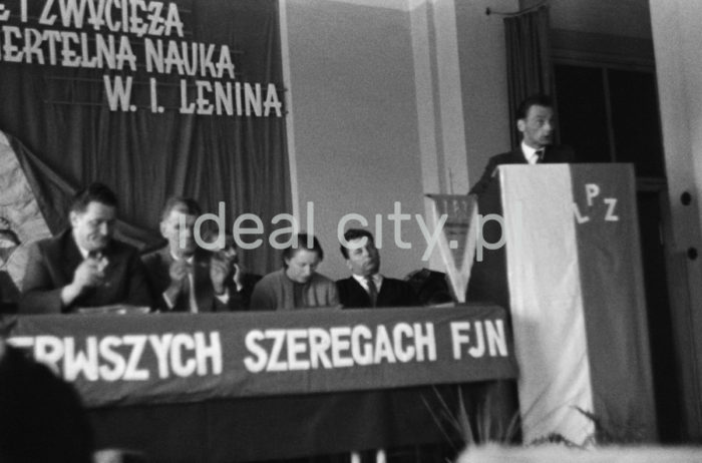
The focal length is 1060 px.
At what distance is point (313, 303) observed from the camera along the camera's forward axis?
465 cm

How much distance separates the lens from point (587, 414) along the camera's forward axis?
153 inches

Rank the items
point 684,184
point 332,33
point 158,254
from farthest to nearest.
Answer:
point 332,33 → point 684,184 → point 158,254

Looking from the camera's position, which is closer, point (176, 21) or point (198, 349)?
point (198, 349)

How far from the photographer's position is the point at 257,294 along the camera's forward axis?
4.61m

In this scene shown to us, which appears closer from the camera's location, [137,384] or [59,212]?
[137,384]

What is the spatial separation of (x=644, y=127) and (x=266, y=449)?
557 cm

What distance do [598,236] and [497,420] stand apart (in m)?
0.84

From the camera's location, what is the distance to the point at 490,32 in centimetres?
733

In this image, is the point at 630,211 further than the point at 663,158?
No

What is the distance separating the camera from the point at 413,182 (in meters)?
7.35

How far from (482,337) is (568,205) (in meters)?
0.65

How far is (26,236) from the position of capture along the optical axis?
5926 mm

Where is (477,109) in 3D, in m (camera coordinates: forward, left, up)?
(7.17, -0.86, 0.82)

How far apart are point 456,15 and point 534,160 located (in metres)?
2.89

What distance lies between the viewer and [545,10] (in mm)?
7316

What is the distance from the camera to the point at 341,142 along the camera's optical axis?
7.15m

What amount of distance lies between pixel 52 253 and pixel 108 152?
2.83 meters

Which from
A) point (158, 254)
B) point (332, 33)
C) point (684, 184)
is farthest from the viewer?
point (332, 33)

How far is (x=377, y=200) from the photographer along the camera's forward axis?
7.22 m

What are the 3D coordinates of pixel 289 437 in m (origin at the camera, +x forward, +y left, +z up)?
(3.47, 0.20, -0.67)

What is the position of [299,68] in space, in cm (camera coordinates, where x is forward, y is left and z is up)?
(706, 34, 108)

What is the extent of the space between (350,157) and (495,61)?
3.97ft
